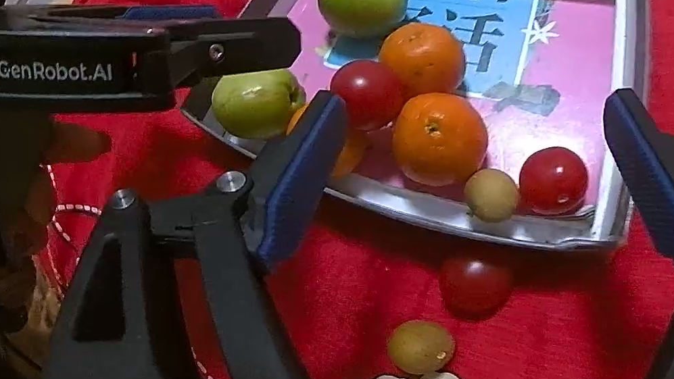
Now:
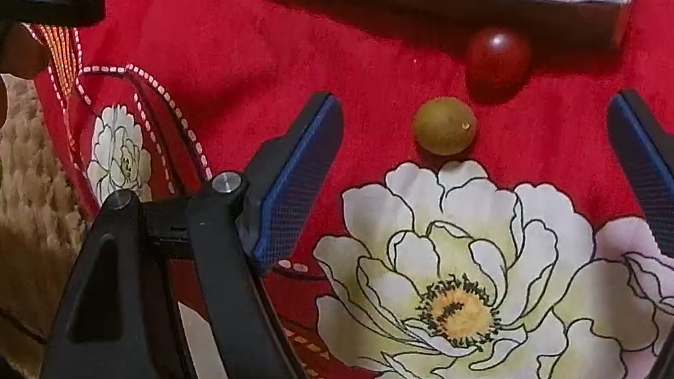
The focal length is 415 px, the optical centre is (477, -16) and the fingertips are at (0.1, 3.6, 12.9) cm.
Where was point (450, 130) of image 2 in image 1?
[426, 364]
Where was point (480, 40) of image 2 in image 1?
[456, 263]
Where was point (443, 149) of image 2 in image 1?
[420, 371]
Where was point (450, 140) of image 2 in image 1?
[427, 367]
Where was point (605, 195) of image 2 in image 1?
out of view
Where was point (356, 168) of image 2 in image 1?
[335, 374]
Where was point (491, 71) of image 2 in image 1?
[468, 297]
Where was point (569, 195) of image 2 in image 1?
out of view
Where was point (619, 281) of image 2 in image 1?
out of view
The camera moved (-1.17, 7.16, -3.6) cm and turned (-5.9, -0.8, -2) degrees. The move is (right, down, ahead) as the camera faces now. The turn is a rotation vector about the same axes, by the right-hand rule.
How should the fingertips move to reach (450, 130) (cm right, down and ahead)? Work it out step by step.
In image 1: (426, 364)
Lens distortion: too large to triangulate
Depth ≈ 16.0 cm
Right of the camera ≈ -1.1 cm
Down from the camera ≈ 5.9 cm
Offset = (right, down, depth) − fingertips = (-1.1, 5.9, 16.0) − (0.1, 3.6, 12.9) = (-1.2, 2.3, 3.1) cm
Would the fingertips close on that exact spot? no
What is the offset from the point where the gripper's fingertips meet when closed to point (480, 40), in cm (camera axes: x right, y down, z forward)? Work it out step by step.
In image 1: (456, 263)
Lens distortion: too large to triangulate
Depth ≈ 18.1 cm
Right of the camera = (x − centre x) × depth / focal length = (480 − 477) × 18.1 / 415 = 0.1 cm
Down from the camera = (y − centre y) × depth / focal length = (40 − (-16)) × 18.1 / 415 = 2.4 cm
Offset = (right, down, depth) − fingertips = (0.1, 2.4, 18.1) − (0.1, 3.6, 12.9) = (0.0, -1.2, 5.2) cm
Would the fingertips close on that exact spot? no
